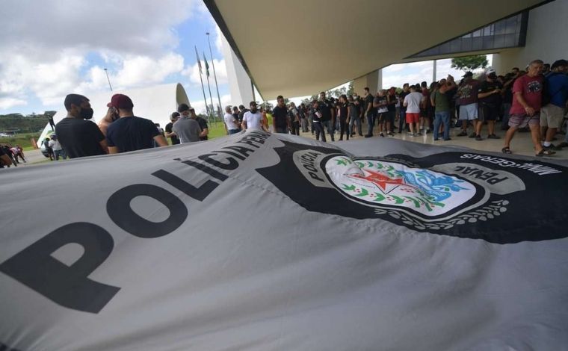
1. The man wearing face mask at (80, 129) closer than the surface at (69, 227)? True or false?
false
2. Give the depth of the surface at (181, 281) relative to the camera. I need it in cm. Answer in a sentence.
In camera coordinates, the surface at (181, 281) has a depth of 175.2 cm.
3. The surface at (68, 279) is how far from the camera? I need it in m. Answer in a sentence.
From the lens, the surface at (68, 279) is about 1.676 m away.
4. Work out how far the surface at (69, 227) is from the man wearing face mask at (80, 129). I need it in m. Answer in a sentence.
The distance separating the surface at (69, 227) and the man wearing face mask at (80, 129) is roughly 2.666 m.
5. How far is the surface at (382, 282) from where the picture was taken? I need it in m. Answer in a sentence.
In this image, the depth of the surface at (382, 282) is roughly 1.878 m.
